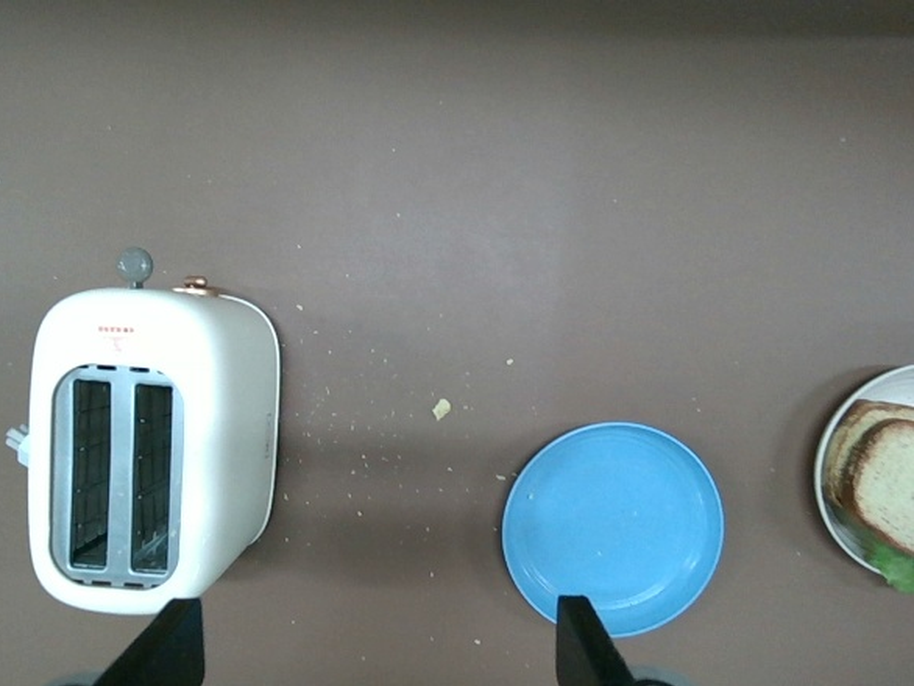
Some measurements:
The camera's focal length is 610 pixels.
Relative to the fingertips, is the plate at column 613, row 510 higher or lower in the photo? Higher.
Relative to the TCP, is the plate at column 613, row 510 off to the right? Yes.
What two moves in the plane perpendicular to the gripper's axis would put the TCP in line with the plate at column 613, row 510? Right by 18.7 cm, down by 9.0 cm.
